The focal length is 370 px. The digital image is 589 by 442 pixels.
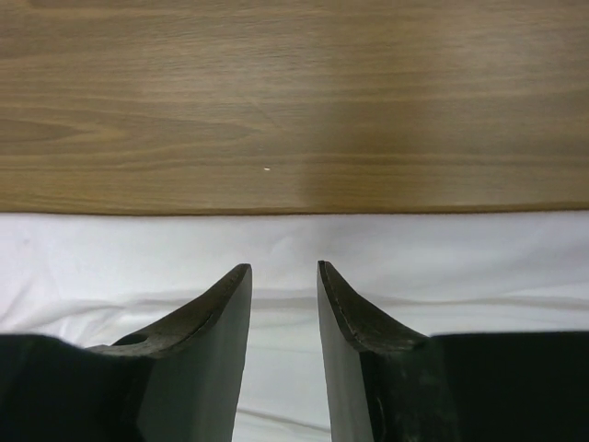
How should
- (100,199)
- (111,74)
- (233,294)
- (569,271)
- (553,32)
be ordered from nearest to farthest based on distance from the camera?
(233,294), (553,32), (569,271), (111,74), (100,199)

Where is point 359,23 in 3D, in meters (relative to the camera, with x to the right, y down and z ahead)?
(0.026, -0.084, 0.152)

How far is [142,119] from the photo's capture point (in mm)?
196

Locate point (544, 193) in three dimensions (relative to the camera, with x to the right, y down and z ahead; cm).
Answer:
(10.8, -1.3, 15.7)

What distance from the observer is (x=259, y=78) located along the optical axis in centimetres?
17.1

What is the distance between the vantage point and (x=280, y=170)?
7.32 inches

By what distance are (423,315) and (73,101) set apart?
0.228 meters

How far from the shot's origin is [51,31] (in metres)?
0.192

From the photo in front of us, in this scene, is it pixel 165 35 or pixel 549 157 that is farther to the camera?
pixel 165 35

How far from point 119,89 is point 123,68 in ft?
0.038

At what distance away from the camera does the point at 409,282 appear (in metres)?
0.188

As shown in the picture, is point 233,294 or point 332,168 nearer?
point 233,294

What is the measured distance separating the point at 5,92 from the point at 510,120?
0.273 meters

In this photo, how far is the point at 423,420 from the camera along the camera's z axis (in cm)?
3.5

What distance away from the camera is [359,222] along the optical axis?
7.21 inches

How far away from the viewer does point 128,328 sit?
258 millimetres

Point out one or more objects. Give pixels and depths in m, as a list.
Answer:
- white cloth [414,249]: 0.181 m
